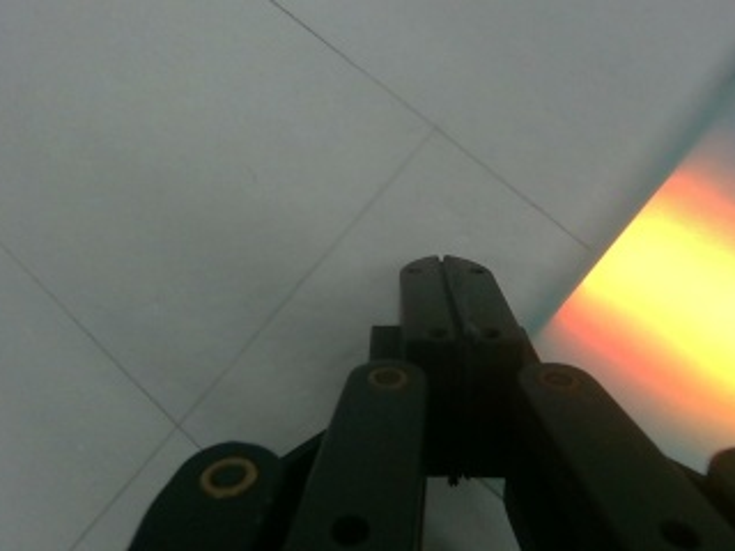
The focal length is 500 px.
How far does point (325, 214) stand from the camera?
119mm

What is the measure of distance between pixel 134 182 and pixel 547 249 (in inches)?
4.01

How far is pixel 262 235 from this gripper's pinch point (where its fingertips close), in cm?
4.4

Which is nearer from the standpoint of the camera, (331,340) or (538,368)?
(538,368)

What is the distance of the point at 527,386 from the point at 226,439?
0.255 ft

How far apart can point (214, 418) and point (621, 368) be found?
0.303ft

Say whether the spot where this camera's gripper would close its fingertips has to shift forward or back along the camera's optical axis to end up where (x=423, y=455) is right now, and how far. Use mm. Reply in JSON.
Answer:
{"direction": "back", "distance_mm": 52}

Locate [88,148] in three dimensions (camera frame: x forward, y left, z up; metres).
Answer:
(0.132, 0.071, 0.033)

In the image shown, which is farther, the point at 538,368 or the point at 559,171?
the point at 559,171

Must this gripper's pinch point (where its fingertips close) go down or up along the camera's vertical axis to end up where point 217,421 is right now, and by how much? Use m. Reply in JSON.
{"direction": "down", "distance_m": 0.028}

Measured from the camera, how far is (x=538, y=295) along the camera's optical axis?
10.8cm

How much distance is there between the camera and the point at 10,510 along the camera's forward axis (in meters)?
0.127

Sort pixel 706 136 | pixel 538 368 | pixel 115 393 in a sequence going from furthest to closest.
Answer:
pixel 115 393 → pixel 706 136 → pixel 538 368

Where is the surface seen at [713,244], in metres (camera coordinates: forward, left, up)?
(0.102, -0.074, 0.007)

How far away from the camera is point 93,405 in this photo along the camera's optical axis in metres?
0.125

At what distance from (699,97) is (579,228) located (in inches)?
1.54

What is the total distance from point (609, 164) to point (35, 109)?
0.476 ft

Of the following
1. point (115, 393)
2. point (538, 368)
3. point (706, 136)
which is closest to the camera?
point (538, 368)

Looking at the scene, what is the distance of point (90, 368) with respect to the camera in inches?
4.98

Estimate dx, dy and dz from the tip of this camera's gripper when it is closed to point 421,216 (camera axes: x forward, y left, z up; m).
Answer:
(0.003, 0.003, 0.020)

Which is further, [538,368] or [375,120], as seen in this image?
[375,120]

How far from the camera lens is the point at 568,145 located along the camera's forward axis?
109 mm

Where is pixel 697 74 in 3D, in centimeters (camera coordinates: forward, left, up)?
(10.6, -7.3, 4.5)

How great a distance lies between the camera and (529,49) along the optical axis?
113 millimetres

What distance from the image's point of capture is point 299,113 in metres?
0.122

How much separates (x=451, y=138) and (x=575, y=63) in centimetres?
3.3

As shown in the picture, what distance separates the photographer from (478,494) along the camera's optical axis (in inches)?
4.16
